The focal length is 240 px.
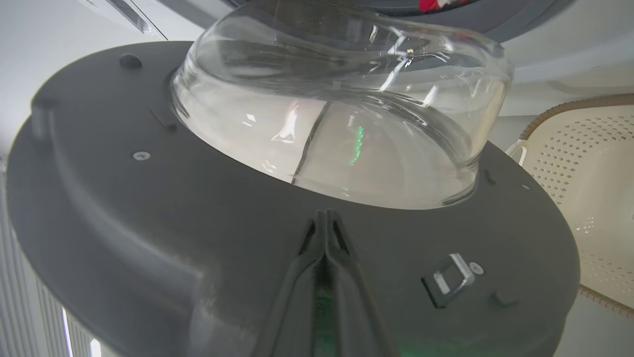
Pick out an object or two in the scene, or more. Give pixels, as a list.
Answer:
- washing machine door [149,222]

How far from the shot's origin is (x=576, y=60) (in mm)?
264

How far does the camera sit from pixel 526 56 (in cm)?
29.2

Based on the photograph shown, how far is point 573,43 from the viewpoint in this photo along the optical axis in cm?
24.8

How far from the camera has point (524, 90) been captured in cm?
39.0
